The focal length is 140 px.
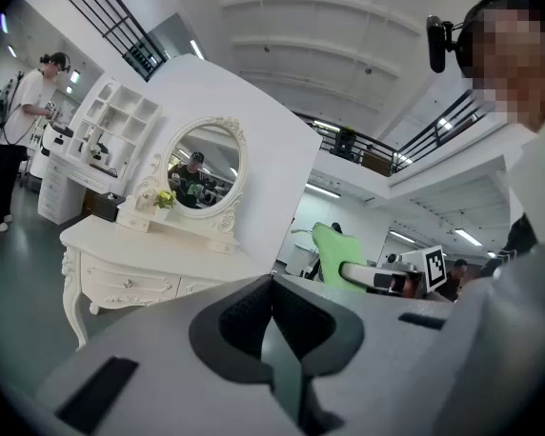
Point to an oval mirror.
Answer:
(204,168)

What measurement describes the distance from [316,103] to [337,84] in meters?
1.109

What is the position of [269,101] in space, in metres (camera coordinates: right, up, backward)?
(-0.029, 1.320, -1.326)

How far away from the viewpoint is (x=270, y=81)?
421.0 centimetres

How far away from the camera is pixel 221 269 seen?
0.678 m

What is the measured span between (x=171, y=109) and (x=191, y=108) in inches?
13.42

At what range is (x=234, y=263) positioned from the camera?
0.837m

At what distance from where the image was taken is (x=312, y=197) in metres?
3.945

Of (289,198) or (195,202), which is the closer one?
(195,202)

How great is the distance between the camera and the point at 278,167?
124.7 cm

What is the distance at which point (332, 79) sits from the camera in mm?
3299

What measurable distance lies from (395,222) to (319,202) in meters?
2.760

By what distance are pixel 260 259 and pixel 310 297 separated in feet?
3.969

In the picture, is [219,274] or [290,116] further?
[290,116]

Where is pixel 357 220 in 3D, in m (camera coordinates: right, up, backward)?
(2.475, -0.100, -3.851)

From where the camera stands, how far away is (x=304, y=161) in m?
1.264

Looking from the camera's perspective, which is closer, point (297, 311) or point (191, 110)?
point (297, 311)

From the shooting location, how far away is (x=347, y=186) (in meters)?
3.085
